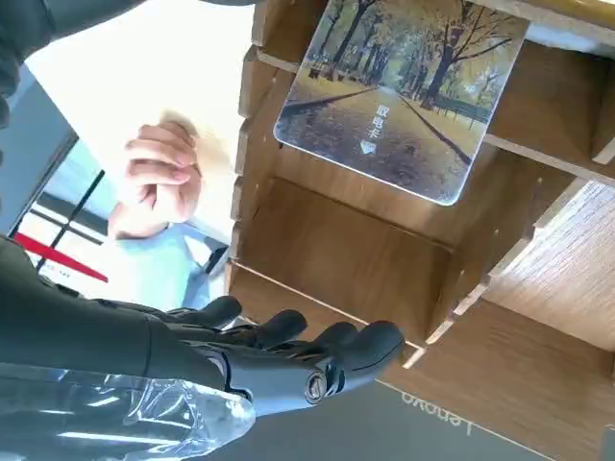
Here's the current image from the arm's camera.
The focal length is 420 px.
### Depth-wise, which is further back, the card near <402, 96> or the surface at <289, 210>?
The surface at <289, 210>

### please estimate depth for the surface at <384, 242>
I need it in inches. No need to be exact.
Approximately 9 in

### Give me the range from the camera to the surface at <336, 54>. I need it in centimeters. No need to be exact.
Approximately 14 cm

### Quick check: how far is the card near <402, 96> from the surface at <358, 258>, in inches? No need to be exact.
Approximately 4 in

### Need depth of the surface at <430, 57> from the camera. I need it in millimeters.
Approximately 134 mm

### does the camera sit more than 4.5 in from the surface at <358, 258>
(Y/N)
Y

